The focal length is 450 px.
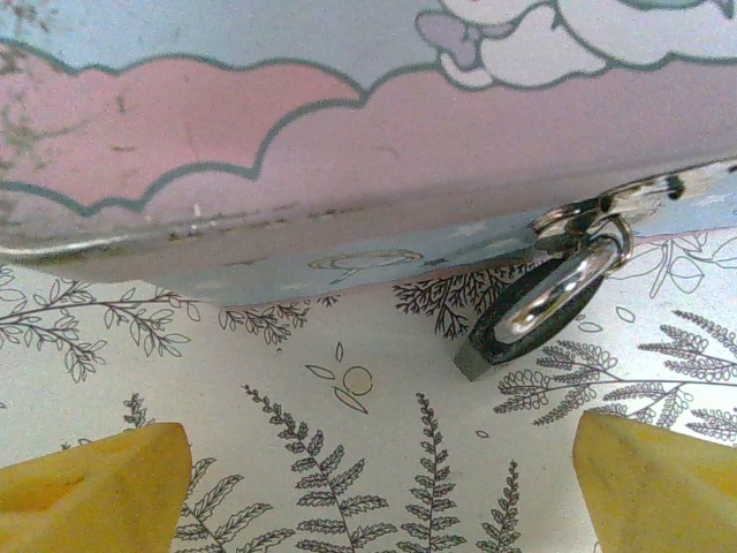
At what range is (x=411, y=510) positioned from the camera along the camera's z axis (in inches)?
4.25

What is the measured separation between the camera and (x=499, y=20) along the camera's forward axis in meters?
0.05

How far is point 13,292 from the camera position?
0.12 meters

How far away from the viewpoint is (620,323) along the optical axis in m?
0.12

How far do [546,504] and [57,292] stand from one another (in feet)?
0.44

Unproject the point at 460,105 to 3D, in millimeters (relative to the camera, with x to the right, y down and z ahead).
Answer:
(9, -18, 46)

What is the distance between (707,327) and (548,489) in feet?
0.20

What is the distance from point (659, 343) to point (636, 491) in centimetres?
5.7

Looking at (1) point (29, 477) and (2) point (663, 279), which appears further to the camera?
(2) point (663, 279)

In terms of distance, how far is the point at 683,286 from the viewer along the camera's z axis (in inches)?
4.68

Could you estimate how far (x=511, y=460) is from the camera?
0.11 meters

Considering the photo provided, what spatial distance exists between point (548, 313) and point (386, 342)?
4.7 cm

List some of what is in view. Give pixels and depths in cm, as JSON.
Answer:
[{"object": "dark padlock", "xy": [524, 318], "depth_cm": 7.7}, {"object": "pale blue cartoon tin", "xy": [344, 138], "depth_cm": 4.5}]

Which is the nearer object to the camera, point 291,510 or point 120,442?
point 120,442

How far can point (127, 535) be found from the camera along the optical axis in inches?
2.86

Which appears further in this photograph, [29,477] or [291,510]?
[291,510]

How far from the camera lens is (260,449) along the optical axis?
11.0cm

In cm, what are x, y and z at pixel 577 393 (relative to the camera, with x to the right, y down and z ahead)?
(5.2, 3.0, 11.3)
